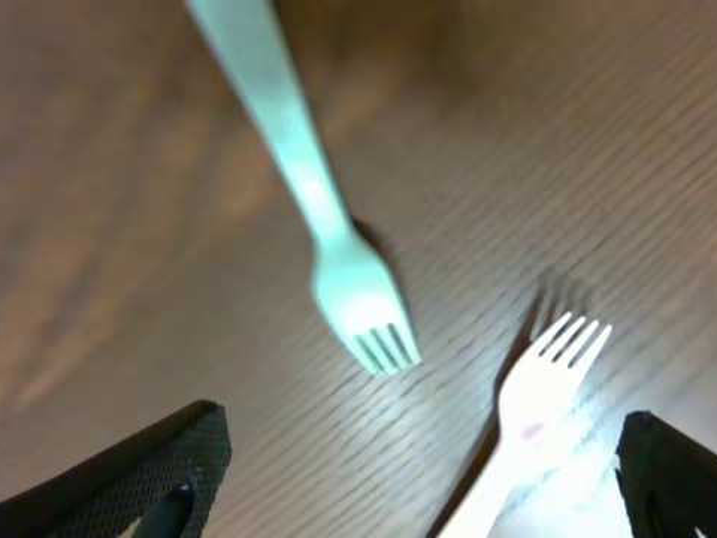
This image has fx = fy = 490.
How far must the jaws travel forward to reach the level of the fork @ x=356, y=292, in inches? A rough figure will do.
3 inches more.
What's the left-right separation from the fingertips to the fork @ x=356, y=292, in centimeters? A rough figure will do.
My estimate is 2 centimeters to the left.
